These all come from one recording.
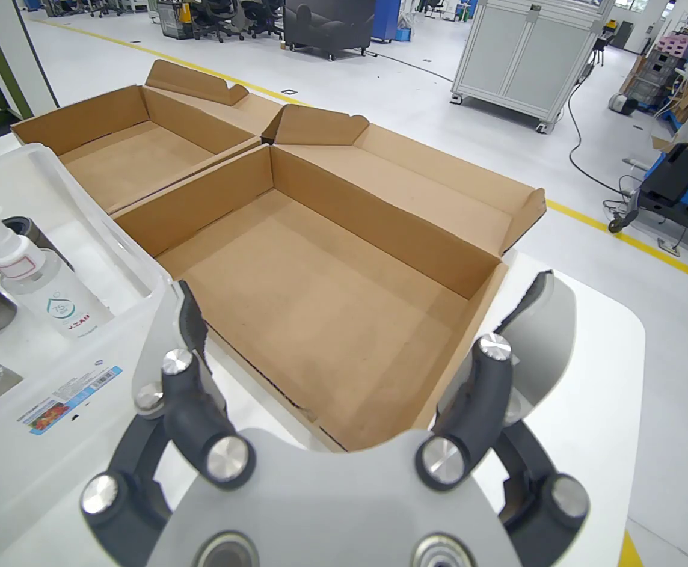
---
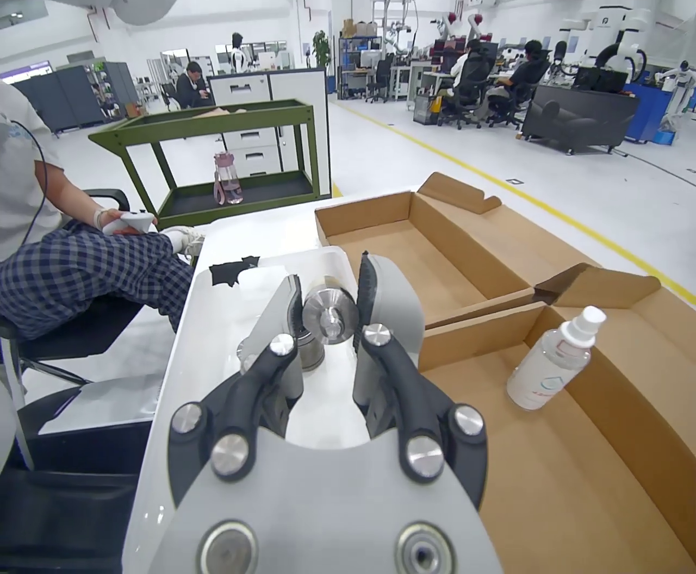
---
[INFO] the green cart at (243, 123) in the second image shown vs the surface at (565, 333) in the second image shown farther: The green cart at (243, 123) in the second image shown
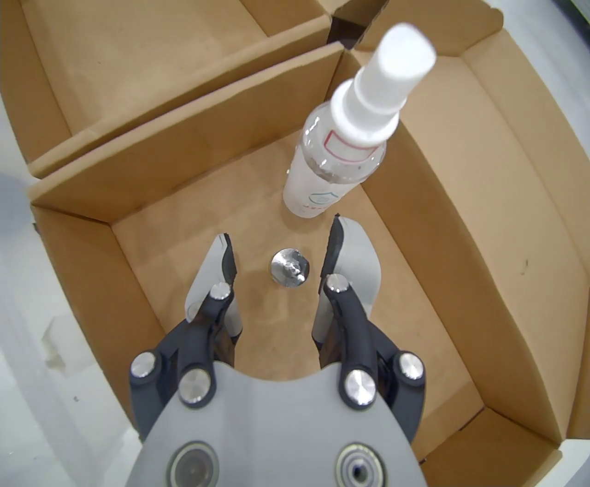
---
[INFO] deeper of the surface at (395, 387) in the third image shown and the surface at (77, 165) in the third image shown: The surface at (77, 165) in the third image shown
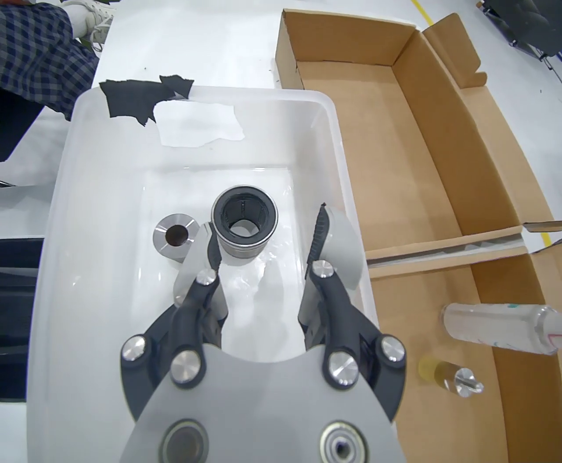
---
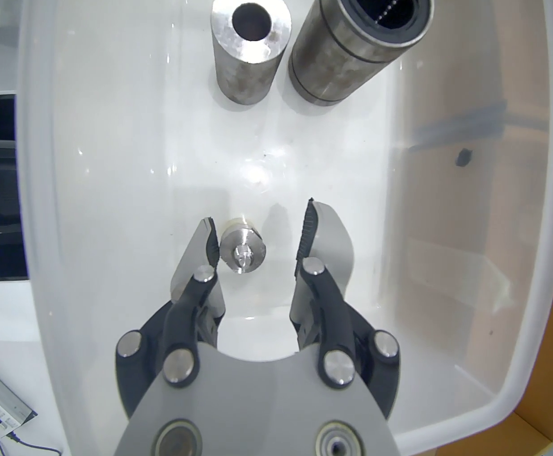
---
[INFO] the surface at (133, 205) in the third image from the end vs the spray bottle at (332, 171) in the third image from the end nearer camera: The spray bottle at (332, 171) in the third image from the end
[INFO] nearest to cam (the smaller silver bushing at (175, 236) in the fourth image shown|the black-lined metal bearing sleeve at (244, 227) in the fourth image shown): The smaller silver bushing
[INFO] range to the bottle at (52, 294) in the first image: 212 millimetres
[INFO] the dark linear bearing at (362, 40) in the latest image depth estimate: 83 millimetres
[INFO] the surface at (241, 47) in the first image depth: 3163 millimetres
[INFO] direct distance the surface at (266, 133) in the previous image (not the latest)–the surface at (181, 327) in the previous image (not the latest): 185 millimetres
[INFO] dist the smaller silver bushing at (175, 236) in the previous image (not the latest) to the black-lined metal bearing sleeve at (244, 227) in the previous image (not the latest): 73 millimetres
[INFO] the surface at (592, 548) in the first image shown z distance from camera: 202 millimetres
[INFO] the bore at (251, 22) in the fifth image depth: 95 millimetres
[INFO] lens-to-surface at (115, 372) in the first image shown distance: 207 millimetres
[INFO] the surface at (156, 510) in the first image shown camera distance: 71 millimetres
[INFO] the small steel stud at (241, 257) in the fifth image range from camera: 111 millimetres
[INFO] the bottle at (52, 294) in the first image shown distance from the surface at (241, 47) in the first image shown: 4217 millimetres
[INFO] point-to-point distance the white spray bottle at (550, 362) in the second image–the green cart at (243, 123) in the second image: 987 millimetres
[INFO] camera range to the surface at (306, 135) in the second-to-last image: 206 millimetres
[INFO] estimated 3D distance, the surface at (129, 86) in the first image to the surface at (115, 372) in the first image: 536 millimetres
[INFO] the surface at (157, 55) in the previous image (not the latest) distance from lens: 295 millimetres
